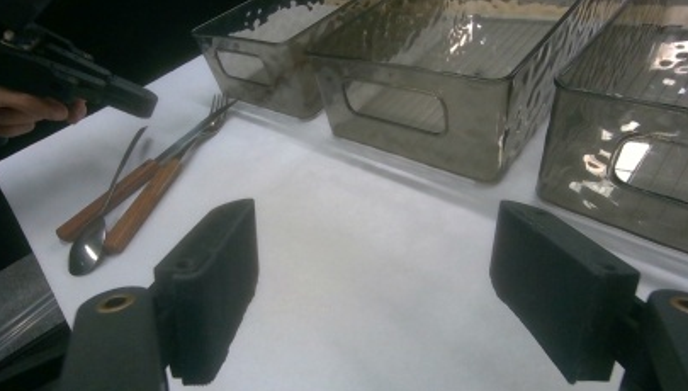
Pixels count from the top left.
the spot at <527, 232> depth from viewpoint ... 85 millimeters.
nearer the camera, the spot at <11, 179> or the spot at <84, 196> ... The spot at <84, 196>.
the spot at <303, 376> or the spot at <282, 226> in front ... The spot at <303, 376>.
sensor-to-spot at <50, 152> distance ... 423 millimeters.
